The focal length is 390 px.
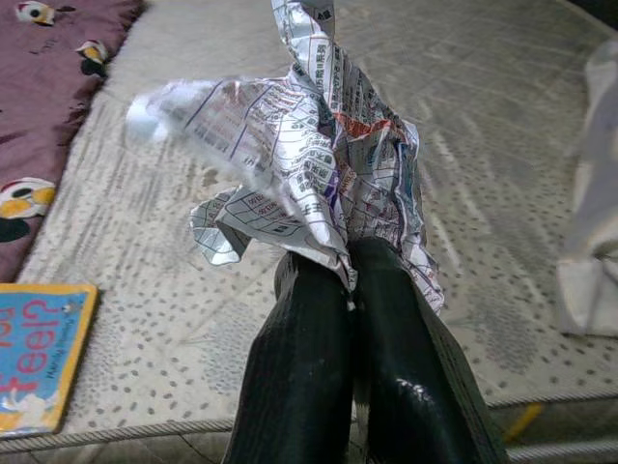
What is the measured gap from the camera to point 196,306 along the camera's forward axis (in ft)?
1.522

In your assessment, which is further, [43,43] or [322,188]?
[43,43]

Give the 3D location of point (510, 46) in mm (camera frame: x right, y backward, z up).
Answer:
(479, -924, 436)

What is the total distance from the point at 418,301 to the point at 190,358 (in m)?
0.405

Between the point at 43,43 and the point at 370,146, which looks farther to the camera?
the point at 43,43

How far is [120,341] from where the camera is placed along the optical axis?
1.441 feet

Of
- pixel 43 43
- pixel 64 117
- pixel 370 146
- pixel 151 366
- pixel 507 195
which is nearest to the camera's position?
pixel 370 146

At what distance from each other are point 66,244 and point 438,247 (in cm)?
50.8

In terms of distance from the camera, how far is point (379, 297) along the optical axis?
0.066 m

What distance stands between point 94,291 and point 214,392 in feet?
0.664

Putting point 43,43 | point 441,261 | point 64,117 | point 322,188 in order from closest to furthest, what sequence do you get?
1. point 322,188
2. point 441,261
3. point 64,117
4. point 43,43

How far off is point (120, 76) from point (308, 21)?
0.917 m

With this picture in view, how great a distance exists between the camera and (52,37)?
946 millimetres

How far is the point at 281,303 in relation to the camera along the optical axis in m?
0.066

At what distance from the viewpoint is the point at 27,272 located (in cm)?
51.0

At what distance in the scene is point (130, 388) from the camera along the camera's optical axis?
0.404 metres

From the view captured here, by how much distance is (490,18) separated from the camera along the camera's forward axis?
1.040m

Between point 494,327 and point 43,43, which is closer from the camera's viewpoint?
point 494,327

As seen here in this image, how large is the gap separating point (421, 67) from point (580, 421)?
0.731 m

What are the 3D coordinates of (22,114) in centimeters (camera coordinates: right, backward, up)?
(-53.5, -72.9, 21.7)

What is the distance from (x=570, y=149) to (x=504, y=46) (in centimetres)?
40.1

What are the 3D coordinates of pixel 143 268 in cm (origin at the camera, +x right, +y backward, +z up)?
(-21.4, -50.5, -4.9)

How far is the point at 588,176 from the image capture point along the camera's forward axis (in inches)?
21.01
